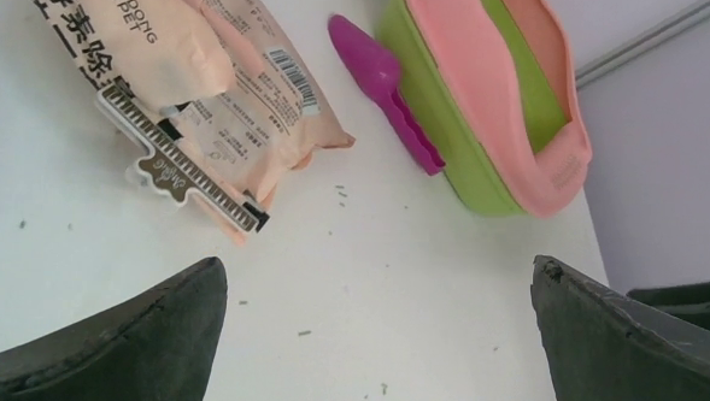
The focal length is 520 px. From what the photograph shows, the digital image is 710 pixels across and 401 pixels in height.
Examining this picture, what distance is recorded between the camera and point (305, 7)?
0.617 meters

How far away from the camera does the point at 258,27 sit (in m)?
0.477

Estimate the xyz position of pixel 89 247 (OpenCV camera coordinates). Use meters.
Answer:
(-0.188, 0.034, 0.378)

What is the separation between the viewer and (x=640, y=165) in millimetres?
916

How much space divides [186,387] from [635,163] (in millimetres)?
983

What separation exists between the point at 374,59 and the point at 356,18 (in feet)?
0.312

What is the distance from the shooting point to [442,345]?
1.859 feet

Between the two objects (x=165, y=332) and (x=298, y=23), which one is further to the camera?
(x=298, y=23)

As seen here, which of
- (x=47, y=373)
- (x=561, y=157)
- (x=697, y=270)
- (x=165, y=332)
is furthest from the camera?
(x=697, y=270)

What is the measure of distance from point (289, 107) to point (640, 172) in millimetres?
736

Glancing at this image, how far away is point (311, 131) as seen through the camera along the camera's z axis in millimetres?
487

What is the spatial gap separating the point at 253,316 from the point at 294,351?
48 millimetres

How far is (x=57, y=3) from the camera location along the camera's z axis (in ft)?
1.211

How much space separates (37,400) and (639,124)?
1.044m

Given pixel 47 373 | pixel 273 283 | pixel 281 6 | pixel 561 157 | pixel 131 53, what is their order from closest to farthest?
pixel 47 373
pixel 131 53
pixel 273 283
pixel 281 6
pixel 561 157

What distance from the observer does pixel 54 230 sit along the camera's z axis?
368 mm

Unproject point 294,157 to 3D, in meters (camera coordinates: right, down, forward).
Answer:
(-0.052, -0.038, 0.458)

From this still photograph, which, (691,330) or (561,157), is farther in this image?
(561,157)

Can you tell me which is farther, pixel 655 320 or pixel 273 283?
pixel 273 283

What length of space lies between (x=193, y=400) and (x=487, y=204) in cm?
53.2

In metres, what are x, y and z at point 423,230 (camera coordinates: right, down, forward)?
(0.082, 0.036, 0.611)

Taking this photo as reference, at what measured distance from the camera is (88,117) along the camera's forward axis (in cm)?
41.1

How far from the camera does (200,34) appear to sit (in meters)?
0.389
